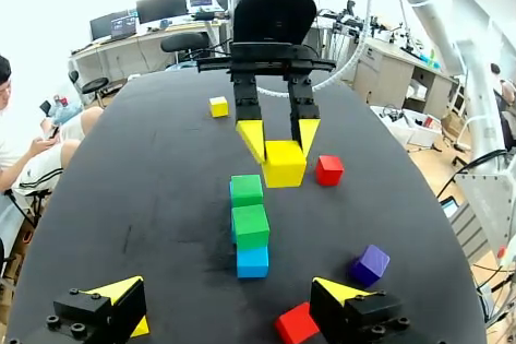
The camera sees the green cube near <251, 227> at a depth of 202 millimetres.
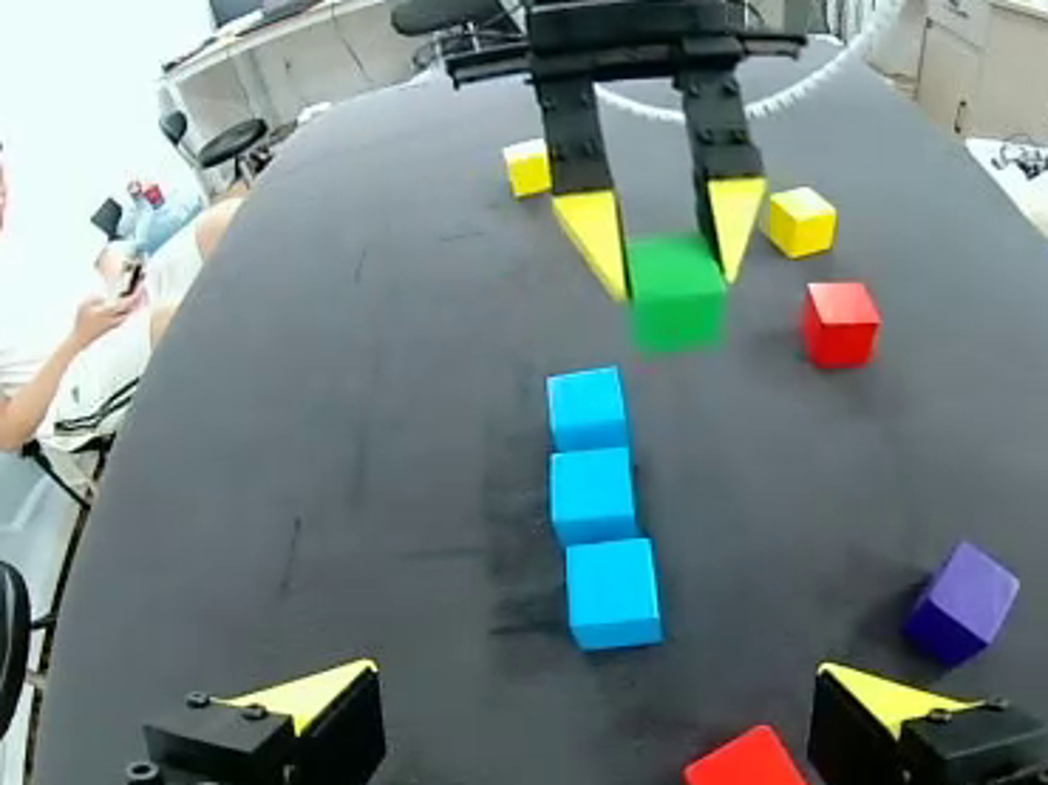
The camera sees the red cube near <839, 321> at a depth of 258 millimetres.
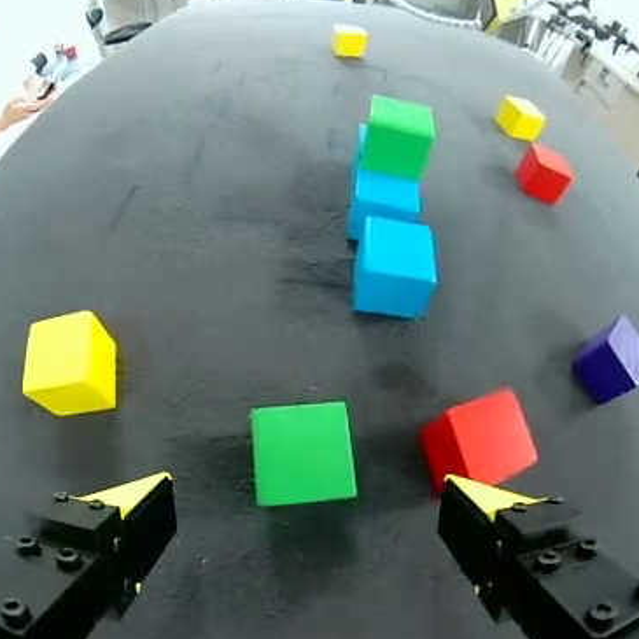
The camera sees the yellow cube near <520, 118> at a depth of 234 millimetres.
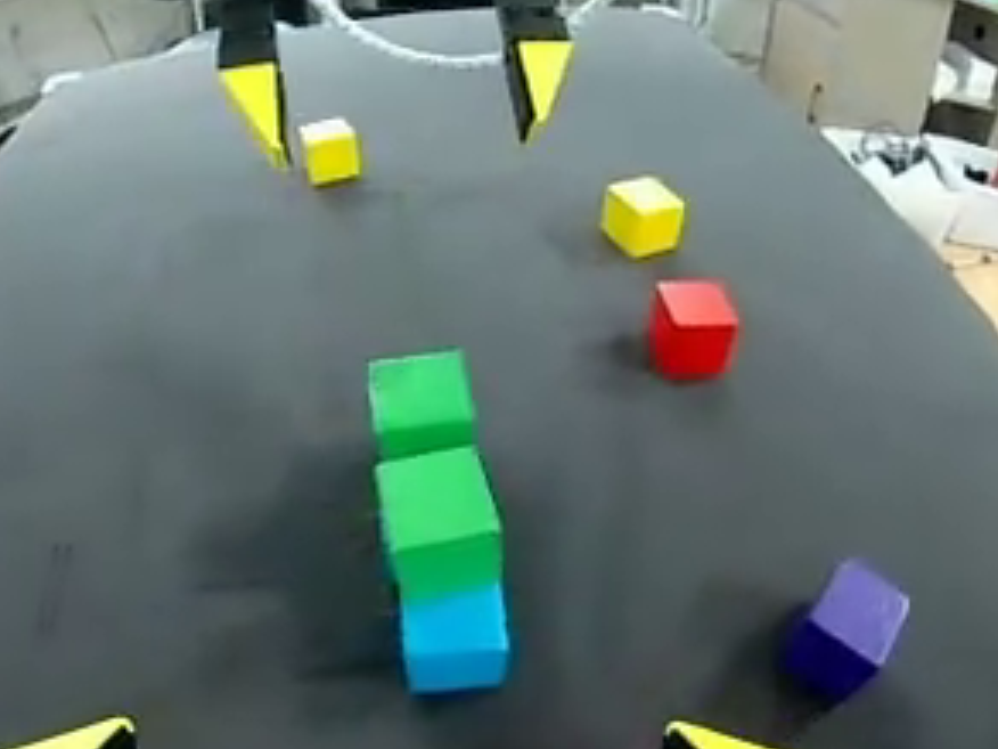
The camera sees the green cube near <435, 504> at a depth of 198 millimetres.
